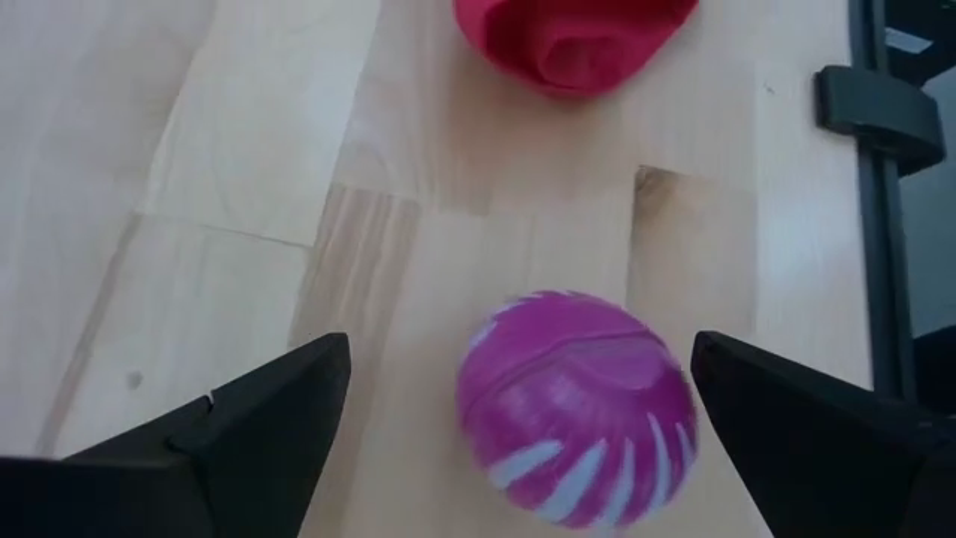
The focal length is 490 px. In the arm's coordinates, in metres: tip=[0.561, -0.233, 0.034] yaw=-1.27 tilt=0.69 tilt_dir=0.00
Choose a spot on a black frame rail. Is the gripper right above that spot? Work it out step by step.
Black frame rail: pixel (883, 178)
Spot straight below the gripper: (526, 357)
Error right in the picture: about 0.154 m
Error up in the picture: about 0.076 m
Picture right, in the arm's axes = (cos(yaw), sin(yaw)) = (cos(-1.27), sin(-1.27)) = (0.296, -0.955)
Picture up, in the arm's axes = (-sin(yaw), cos(yaw)) = (0.955, 0.296)
Move = error right * picture right + error up * picture up = 0.154 * (0.296, -0.955) + 0.076 * (0.955, 0.296) = (0.118, -0.125) m
Goal = tip + move = (0.561, -0.233) + (0.118, -0.125) = (0.679, -0.358) m
Length of the move = sqrt(0.118^2 + (-0.125)^2) = 0.172 m
Lined up (within 0.02 m)? 0.172 >= 0.02, so no
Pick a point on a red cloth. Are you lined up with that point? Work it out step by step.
Red cloth: pixel (575, 36)
Spot straight below the gripper: (526, 357)
Error right in the picture: about 0.012 m
Error up in the picture: about 0.081 m
Picture right, in the arm's axes = (cos(yaw), sin(yaw)) = (cos(-1.27), sin(-1.27)) = (0.296, -0.955)
Picture up, in the arm's axes = (-sin(yaw), cos(yaw)) = (0.955, 0.296)
Move = error right * picture right + error up * picture up = 0.012 * (0.296, -0.955) + 0.081 * (0.955, 0.296) = (0.081, 0.013) m
Goal = tip + move = (0.561, -0.233) + (0.081, 0.013) = (0.642, -0.220) m
Length of the move = sqrt(0.081^2 + 0.013^2) = 0.082 m
Lined up (within 0.02 m)? 0.082 >= 0.02, so no
